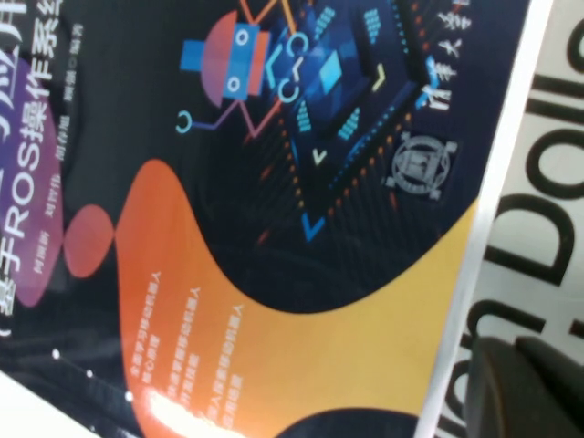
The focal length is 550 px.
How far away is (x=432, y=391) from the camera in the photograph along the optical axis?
136 millimetres

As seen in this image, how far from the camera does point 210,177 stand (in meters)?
0.165

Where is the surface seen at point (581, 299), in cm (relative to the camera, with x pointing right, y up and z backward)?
(6.7, -1.6, -12.8)

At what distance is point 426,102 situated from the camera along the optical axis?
13.0 centimetres

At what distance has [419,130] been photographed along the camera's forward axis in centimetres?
13.2

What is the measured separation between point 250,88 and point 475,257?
76 mm

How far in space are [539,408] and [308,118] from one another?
0.293 ft

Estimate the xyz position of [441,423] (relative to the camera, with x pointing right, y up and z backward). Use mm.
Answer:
(38, -48, -140)

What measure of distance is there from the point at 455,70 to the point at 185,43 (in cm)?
8.4

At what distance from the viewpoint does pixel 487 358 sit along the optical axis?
10.6cm

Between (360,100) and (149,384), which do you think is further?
(149,384)

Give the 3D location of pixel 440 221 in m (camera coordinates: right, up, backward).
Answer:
(0.035, 0.003, -0.131)

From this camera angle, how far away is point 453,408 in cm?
14.2

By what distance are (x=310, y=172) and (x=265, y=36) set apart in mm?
40

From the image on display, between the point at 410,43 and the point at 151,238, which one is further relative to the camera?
the point at 151,238

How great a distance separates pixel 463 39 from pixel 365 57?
0.023 metres

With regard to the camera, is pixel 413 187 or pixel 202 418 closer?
pixel 413 187

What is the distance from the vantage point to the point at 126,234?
18.7 centimetres

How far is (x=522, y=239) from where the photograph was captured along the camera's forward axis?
0.133 metres

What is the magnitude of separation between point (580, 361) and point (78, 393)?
164 millimetres

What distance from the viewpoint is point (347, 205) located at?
0.468 feet
